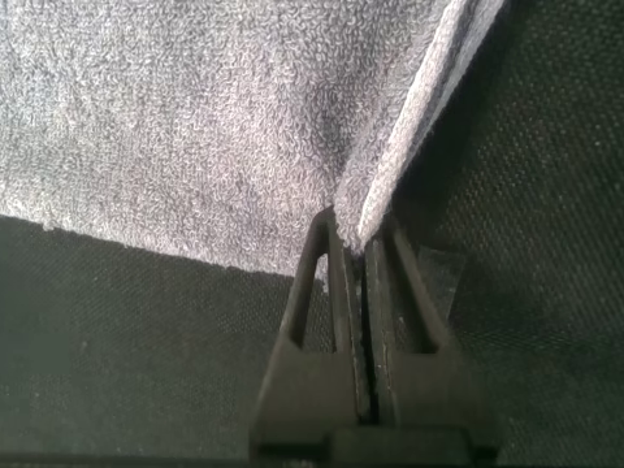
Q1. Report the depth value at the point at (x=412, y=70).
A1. Roughly 0.110 m.

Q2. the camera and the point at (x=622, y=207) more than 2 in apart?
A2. yes

